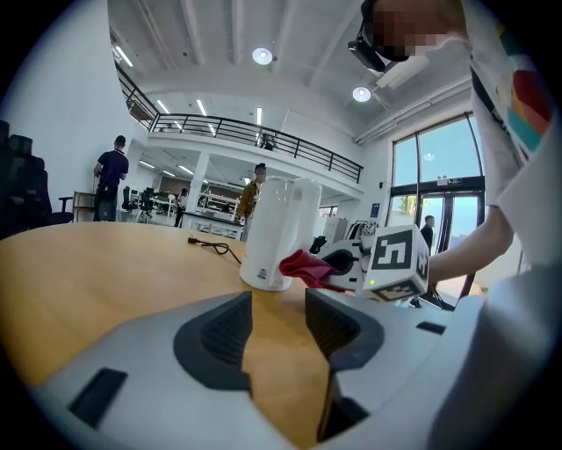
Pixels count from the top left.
Q1. Point to the cloth, then give the depth in inches.
A1. (302, 264), 9 in

Q2. The kettle and pixel (364, 268): which of them is farther from the lens?
A2. The kettle.

